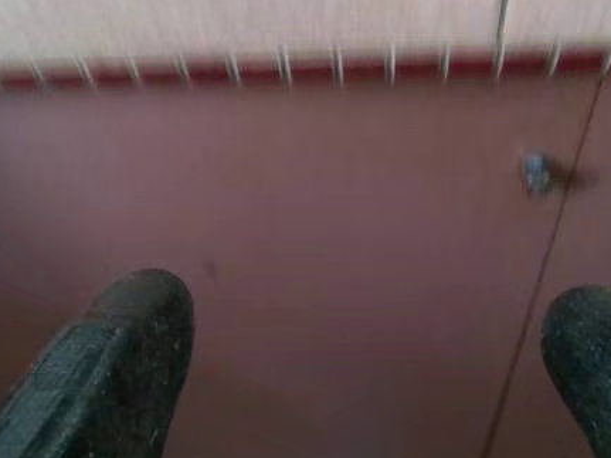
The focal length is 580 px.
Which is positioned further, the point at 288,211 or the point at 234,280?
the point at 234,280

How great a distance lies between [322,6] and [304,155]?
0.106 meters

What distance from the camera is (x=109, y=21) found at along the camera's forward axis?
22.3 cm

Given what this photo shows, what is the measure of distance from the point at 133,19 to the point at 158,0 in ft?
0.043

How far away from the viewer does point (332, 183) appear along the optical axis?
323mm

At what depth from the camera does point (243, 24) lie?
0.219 m

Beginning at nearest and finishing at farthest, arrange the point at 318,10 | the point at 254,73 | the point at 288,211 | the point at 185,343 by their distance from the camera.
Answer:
the point at 185,343 → the point at 318,10 → the point at 254,73 → the point at 288,211

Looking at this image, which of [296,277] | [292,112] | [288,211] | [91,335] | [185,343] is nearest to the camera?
[91,335]

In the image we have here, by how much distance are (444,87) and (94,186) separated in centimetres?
20.4

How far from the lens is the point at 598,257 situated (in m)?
0.352

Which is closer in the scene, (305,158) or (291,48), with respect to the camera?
(291,48)

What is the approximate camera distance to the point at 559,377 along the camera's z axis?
3.70 inches

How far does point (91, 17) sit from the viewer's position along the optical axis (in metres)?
0.223

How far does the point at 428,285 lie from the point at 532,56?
18.8 cm

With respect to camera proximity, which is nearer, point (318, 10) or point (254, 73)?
point (318, 10)

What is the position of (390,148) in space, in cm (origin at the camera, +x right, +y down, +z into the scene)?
(4.5, -4.3, 30.2)

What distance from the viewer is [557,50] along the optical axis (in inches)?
8.74

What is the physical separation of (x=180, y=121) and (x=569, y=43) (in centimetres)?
18.4

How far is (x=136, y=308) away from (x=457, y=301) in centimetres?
33.5

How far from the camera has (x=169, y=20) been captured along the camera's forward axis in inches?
8.68

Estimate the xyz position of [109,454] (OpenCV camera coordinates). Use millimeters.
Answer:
(-23, 26, 66)

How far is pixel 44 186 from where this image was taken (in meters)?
0.338

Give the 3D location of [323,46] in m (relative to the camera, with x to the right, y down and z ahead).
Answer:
(0.007, -0.071, 0.223)
